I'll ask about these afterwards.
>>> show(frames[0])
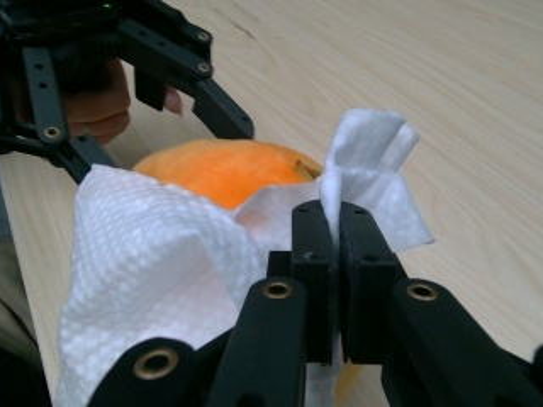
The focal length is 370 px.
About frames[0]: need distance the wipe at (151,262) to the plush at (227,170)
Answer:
That's roughly 5.8 centimetres.
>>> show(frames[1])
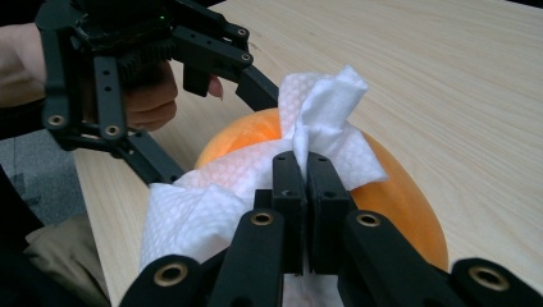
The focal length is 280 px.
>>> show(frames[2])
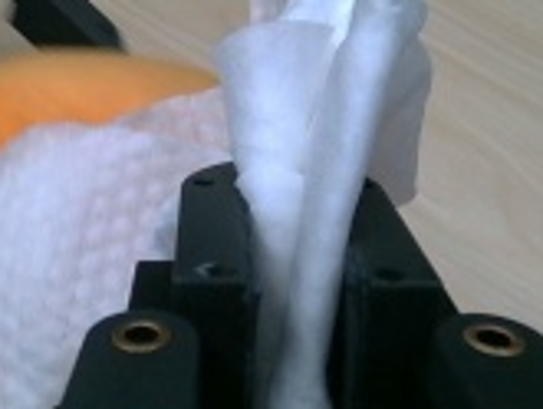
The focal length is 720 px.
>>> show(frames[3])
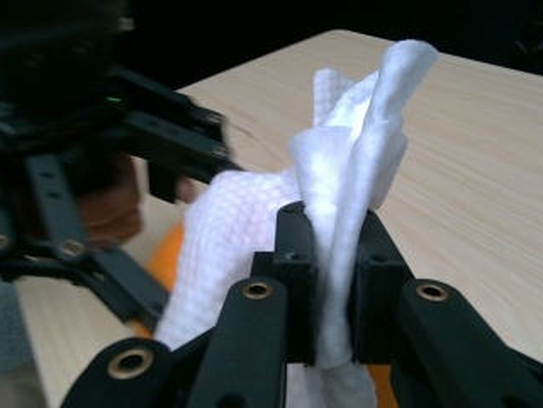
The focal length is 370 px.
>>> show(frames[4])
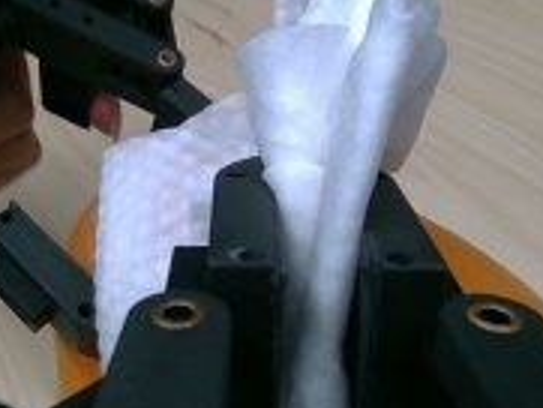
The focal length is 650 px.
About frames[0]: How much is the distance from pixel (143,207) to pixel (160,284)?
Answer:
Close to 2.6 centimetres.
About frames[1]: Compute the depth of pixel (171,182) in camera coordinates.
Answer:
Depth: 12.1 centimetres.
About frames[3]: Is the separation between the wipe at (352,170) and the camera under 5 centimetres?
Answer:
No.
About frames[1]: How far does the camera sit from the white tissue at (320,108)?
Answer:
The depth is 9.6 centimetres.
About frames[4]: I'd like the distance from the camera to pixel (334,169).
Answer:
Pixel (334,169) sits about 8.7 centimetres away.
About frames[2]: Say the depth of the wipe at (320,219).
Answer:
I'd say 8.6 centimetres.
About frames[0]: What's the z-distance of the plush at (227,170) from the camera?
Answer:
It's about 14.4 centimetres away.
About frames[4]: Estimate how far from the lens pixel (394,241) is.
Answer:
Pixel (394,241) sits about 8.0 centimetres away.
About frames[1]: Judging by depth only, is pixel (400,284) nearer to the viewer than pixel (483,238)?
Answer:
Yes.
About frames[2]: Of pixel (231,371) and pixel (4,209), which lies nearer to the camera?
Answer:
Pixel (231,371) is nearer the lens.
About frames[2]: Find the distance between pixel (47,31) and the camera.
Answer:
I'd estimate 19.1 centimetres.
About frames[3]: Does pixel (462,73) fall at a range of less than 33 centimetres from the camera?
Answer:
No.
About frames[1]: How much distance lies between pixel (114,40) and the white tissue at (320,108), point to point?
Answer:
Roughly 12.5 centimetres in a straight line.
